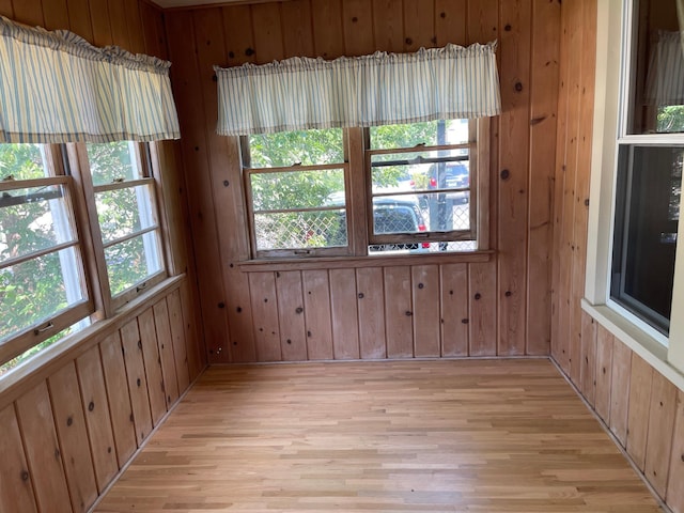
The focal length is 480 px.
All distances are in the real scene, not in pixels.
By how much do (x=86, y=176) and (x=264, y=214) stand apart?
122 centimetres

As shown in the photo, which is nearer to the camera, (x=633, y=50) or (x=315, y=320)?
(x=633, y=50)

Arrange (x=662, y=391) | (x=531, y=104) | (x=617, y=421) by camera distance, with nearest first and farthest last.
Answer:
(x=662, y=391), (x=617, y=421), (x=531, y=104)

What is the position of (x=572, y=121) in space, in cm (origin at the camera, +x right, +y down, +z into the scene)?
(129, -76, 268)

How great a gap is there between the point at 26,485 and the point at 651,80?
2.97m

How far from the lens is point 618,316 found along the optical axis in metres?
2.32

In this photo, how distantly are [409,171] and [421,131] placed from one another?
250 mm

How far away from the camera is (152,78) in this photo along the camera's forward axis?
2.51m

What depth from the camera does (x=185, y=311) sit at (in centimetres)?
313

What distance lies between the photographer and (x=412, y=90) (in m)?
2.79

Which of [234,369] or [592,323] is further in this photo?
[234,369]

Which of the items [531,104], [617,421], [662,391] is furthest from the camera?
[531,104]

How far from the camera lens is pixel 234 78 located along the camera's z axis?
113 inches

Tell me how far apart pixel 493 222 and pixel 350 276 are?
3.24 feet

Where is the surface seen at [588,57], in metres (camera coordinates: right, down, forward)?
(1.26, -1.02, 2.45)

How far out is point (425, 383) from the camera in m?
2.98

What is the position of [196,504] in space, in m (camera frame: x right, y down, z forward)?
(-0.63, 1.07, 2.06)

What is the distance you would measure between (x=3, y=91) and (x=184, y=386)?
2.01m

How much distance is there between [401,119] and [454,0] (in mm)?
735

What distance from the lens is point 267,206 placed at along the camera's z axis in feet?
10.4

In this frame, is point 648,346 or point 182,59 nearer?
point 648,346

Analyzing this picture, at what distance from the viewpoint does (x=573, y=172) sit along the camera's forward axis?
2.70 meters

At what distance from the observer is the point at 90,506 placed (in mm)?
2074
